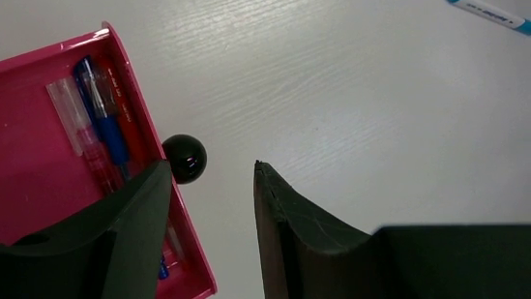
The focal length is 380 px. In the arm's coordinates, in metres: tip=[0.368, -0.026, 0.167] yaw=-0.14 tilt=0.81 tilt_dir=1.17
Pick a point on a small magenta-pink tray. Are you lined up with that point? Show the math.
Small magenta-pink tray: at (0, 173)
Spot straight below the gripper: (180, 142)
Error right in the picture ≈ -0.098 m
Error up in the picture ≈ -0.013 m
Picture right, in the arm's axes = (cos(yaw), sin(yaw)) = (cos(-0.14), sin(-0.14)) = (0.990, -0.140)
Picture up, in the arm's axes = (-sin(yaw), cos(yaw)) = (0.140, 0.990)
Move = error right × picture right + error up × picture up = -0.098 × (0.990, -0.140) + (-0.013) × (0.140, 0.990) = (-0.099, 0.001) m
Goal = tip + move = (0.368, -0.026) + (-0.099, 0.001) = (0.269, -0.025) m
Distance to move = √((-0.099)² + 0.001²) = 0.099 m
Lined up (within 0.02 m)? 0.099 ≥ 0.02, so no
